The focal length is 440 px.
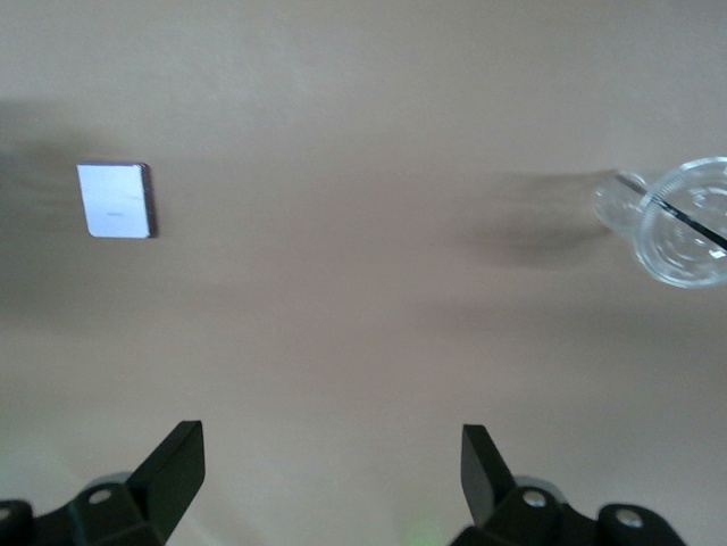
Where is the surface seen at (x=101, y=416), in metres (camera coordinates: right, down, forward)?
(-0.378, 0.203, 0.622)

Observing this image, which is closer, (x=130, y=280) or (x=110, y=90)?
(x=110, y=90)

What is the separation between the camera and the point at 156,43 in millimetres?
462

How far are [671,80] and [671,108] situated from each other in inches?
1.04

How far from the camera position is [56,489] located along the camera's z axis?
675mm

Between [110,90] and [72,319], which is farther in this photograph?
[72,319]

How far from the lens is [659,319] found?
0.496 m

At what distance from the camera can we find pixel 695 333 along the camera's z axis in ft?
1.629

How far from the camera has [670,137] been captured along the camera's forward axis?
0.438m

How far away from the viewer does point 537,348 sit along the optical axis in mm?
523

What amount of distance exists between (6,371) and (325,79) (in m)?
0.596

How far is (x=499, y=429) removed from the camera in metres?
0.561

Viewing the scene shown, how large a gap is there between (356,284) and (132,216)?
0.892ft

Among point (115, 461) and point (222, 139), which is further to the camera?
point (115, 461)

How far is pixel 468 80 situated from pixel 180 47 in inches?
11.98

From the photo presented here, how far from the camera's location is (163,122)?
0.487 meters

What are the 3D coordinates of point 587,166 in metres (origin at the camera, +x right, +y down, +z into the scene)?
(0.231, -0.113, 0.455)
